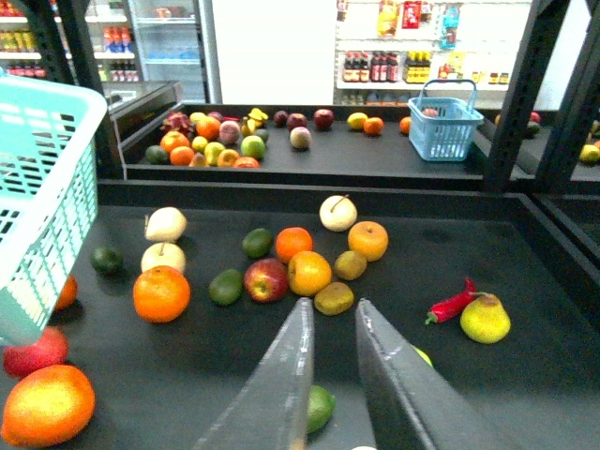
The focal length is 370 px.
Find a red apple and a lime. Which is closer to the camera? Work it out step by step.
Red apple: at (264, 280), depth ≈ 66.1 cm
Lime: at (319, 408), depth ≈ 47.3 cm
Comparison: 47.3 < 66.1
Closer to the camera: lime
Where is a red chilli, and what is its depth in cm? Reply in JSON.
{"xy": [452, 302], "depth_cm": 66.1}
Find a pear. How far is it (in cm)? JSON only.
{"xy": [486, 320], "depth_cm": 58.8}
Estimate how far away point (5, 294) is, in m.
0.305
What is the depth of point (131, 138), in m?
1.296
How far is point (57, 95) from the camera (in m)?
0.425
